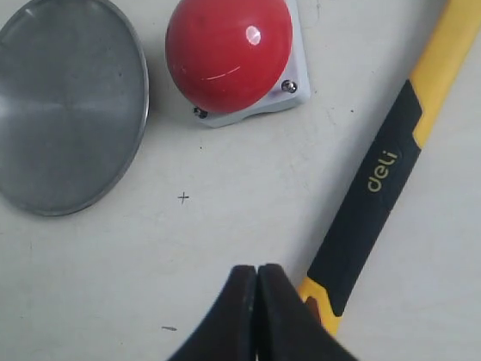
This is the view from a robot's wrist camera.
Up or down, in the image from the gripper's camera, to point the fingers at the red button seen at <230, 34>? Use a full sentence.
To face the red button seen at <230, 34> head-on, the arm should shift in its camera frame up.
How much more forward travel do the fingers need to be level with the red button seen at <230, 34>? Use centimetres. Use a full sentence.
Only counting the approach direction, the red button seen at <230, 34> is forward of the fingertip plane by 16.8 centimeters.
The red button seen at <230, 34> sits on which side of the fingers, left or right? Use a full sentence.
To line up with the red button seen at <230, 34>, the gripper must shift left.
